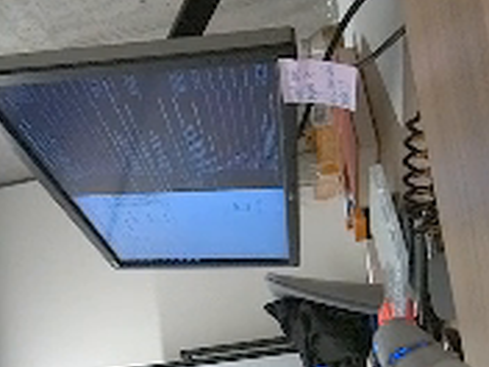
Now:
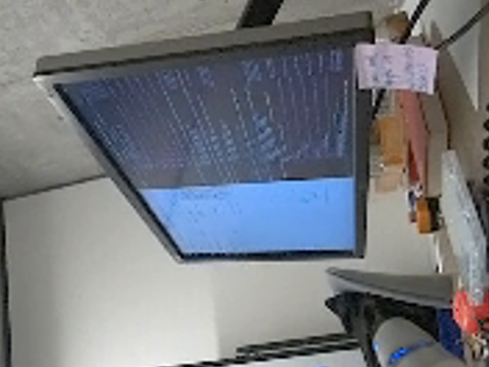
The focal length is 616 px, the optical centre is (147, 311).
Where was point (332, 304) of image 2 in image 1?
[271, 309]
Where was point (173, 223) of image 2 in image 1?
[108, 229]
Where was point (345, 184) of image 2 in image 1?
[276, 195]
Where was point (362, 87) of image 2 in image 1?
[287, 101]
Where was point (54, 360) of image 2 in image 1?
out of view
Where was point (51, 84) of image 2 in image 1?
out of view
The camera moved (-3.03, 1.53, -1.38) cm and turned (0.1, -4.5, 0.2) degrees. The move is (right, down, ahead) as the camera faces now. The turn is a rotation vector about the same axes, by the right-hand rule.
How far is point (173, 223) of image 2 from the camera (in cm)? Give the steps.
Match in image 1: (108, 229)
Lens distortion: small, but non-square pixels can throw off triangulation
Depth by eye ≈ 112.8 cm
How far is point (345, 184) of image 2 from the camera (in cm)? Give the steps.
Match in image 1: (276, 195)
Lens distortion: small, but non-square pixels can throw off triangulation
Depth by eye ≈ 89.2 cm
